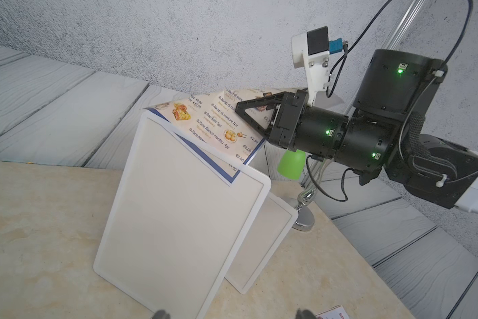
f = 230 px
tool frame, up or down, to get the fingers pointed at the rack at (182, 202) down
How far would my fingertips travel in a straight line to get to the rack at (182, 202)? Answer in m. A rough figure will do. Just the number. 0.26
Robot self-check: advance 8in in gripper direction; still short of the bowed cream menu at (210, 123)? yes
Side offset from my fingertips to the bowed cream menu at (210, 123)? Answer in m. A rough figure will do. left: 0.02
